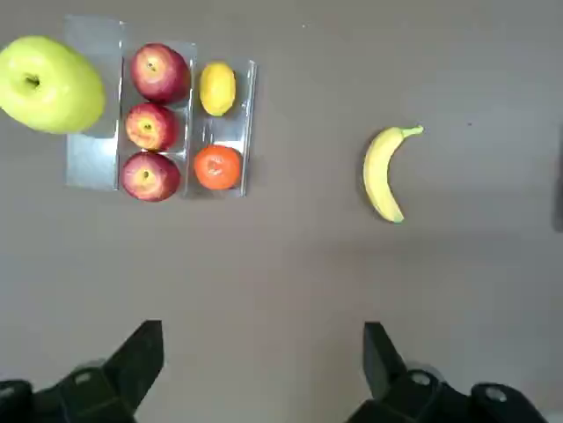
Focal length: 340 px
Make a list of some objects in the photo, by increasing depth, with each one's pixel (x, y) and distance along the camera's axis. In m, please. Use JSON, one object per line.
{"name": "green apple", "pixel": [46, 85], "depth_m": 0.397}
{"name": "red apple", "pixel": [160, 74], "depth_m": 0.461}
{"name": "red apple", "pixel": [150, 126], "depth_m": 0.477}
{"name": "red apple", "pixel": [148, 176], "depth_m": 0.484}
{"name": "clear plastic tray", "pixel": [96, 156], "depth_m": 0.502}
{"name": "yellow lemon", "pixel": [217, 81], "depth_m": 0.523}
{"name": "yellow banana", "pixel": [378, 155], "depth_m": 0.579}

